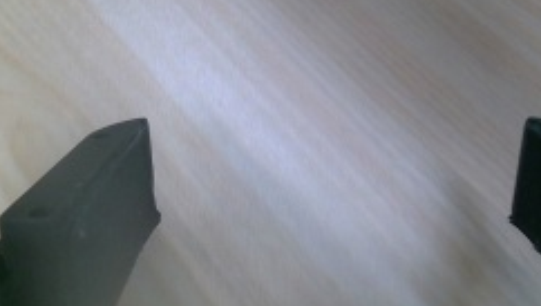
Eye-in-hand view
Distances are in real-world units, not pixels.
dist the spot at <399, 157> to the spot at <519, 220>	0.031 meters
the spot at <354, 10> ↔ the spot at <385, 110> distance	0.032 meters
the spot at <385, 110> depth estimate	0.125 meters
which farther the spot at <32, 289> vs the spot at <354, 10>	The spot at <354, 10>
